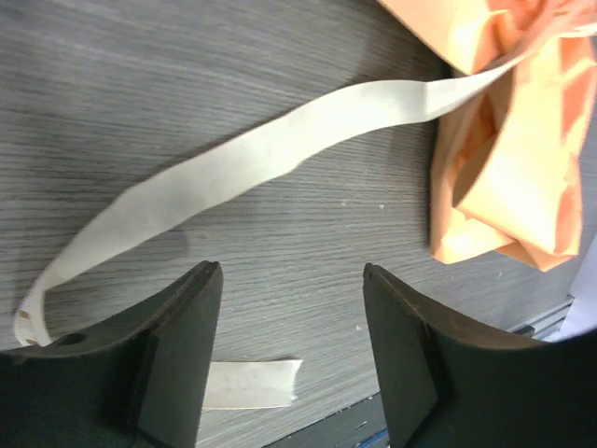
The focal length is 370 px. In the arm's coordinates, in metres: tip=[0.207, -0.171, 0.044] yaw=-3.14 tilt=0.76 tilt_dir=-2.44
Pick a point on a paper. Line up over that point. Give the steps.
Paper: at (237, 385)
Where the gripper would land: (247, 239)
Gap right in the picture ≈ -0.011 m
Gap up in the picture ≈ -0.090 m
Picture right, in the arm's axes = (cos(yaw), sin(yaw)) = (cos(-3.14), sin(-3.14)) = (-1.000, -0.002)
Picture up, in the arm's axes = (-sin(yaw), cos(yaw)) = (0.002, -1.000)
Move = gap right × picture right + gap up × picture up = -0.011 × (-1.000, -0.002) + (-0.090) × (0.002, -1.000) = (0.011, 0.090) m
Goal = tip + move = (0.207, -0.171) + (0.011, 0.090) = (0.218, -0.081) m
Distance to move = √(0.011² + 0.090²) = 0.091 m
Already lined up (within 0.02 m)? 0.091 ≥ 0.02, so no
